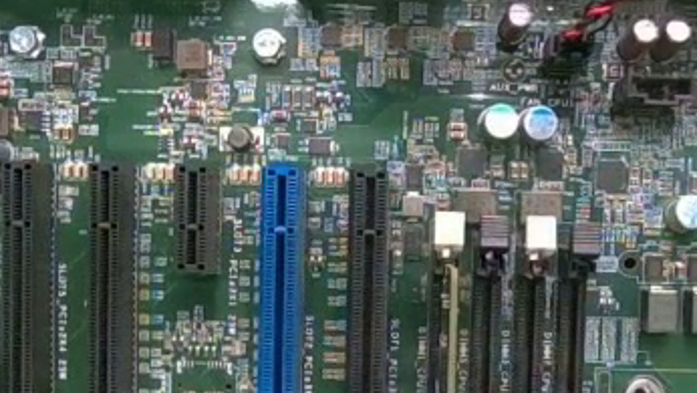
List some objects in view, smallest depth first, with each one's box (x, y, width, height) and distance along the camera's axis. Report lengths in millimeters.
1. silver cylindrical capacitor: [614, 18, 45, 46], 180 mm
2. black RAM slot: [173, 163, 51, 113], 186 mm

